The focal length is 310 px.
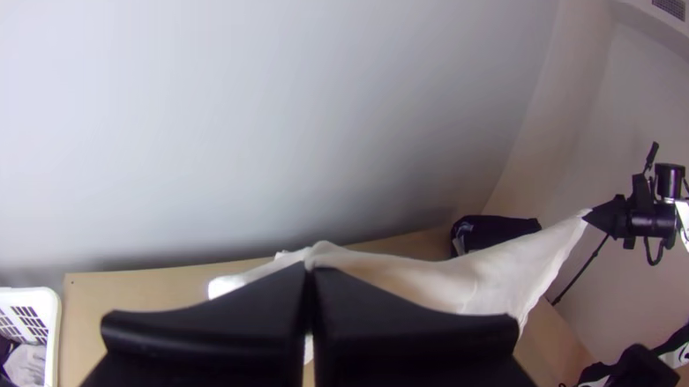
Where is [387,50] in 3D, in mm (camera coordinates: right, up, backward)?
(104, 318, -625)

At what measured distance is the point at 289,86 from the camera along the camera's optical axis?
0.576 m

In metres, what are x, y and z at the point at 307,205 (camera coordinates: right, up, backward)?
(-0.095, -0.032, -0.780)

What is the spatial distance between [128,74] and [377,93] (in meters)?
0.530

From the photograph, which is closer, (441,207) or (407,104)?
(407,104)

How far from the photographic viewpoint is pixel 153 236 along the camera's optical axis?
24.28 inches

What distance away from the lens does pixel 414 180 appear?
36.01 inches

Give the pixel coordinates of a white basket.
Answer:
(2,297)

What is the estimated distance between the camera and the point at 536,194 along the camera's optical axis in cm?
151.9

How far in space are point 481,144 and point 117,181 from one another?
1.076 metres

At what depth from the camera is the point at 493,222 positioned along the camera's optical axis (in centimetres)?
81.2

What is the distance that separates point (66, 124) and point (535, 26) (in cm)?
135.3

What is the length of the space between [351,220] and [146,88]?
644 millimetres

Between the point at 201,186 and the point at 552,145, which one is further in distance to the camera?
the point at 552,145

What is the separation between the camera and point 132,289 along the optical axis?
478 mm

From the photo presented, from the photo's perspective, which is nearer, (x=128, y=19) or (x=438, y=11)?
(x=128, y=19)

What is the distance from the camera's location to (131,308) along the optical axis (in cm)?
44.4

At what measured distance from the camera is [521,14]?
736 mm
